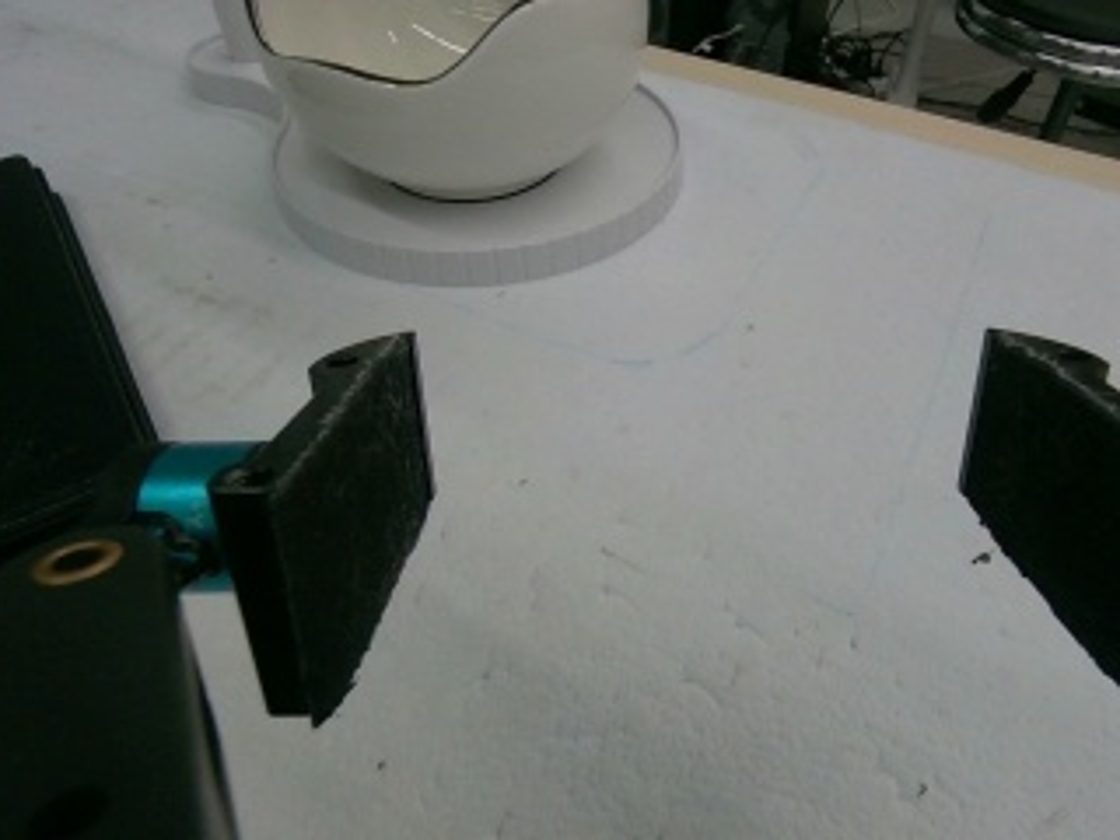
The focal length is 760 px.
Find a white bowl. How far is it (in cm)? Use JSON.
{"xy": [460, 96], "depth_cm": 22.6}
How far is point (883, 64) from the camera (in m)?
1.843
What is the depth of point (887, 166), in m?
0.333
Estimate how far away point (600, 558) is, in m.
0.195
